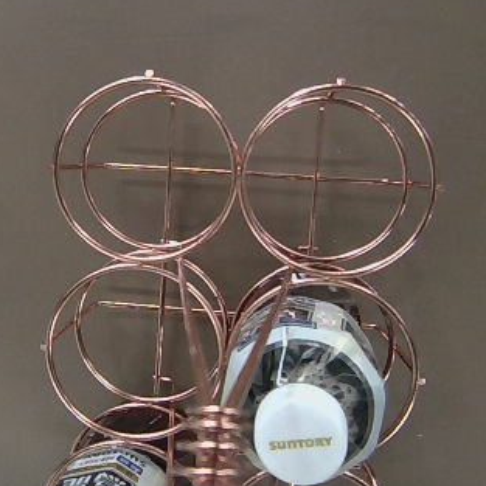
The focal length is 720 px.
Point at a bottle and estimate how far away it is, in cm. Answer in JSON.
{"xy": [314, 406], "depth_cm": 28.3}
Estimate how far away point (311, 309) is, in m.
0.33
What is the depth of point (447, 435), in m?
0.45
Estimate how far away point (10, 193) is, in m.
0.48
